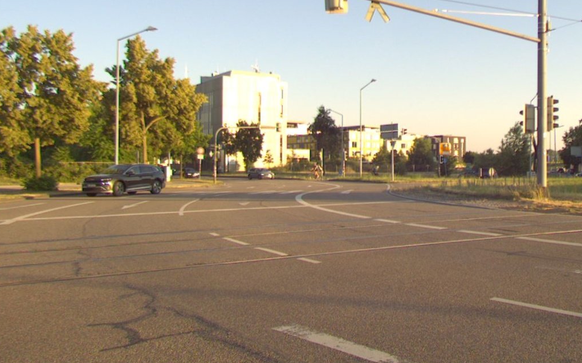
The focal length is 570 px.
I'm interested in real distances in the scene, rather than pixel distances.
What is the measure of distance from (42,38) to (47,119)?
212 inches

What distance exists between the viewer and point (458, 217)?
1454 centimetres

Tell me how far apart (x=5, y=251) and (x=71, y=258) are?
72.2 inches

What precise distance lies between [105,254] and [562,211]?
37.8 feet

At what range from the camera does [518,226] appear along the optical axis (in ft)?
40.2

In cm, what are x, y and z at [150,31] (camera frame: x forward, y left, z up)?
(3788, 878, 935)

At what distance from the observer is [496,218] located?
13973 mm

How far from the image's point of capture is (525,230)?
1125 cm

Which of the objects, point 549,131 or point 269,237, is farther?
point 549,131

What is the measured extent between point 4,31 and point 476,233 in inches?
1247

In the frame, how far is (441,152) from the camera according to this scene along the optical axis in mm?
70379

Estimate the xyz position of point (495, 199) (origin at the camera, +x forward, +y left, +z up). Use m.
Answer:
(19.15, -7.14, -0.65)

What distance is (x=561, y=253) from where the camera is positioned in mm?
8401

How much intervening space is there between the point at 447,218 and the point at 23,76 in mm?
28589

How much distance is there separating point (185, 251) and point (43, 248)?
9.35ft

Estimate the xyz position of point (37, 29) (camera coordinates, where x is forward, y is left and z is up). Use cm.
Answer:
(3504, 1423, 851)

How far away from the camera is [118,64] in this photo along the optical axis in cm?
3887

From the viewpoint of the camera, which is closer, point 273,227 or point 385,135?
point 273,227

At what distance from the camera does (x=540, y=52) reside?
58.6ft

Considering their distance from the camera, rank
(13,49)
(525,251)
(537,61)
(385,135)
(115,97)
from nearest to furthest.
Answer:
(525,251)
(537,61)
(13,49)
(115,97)
(385,135)

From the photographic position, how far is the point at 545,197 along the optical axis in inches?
701

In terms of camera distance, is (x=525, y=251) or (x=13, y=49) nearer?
(x=525, y=251)

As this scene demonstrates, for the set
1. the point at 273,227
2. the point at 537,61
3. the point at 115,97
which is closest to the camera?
the point at 273,227
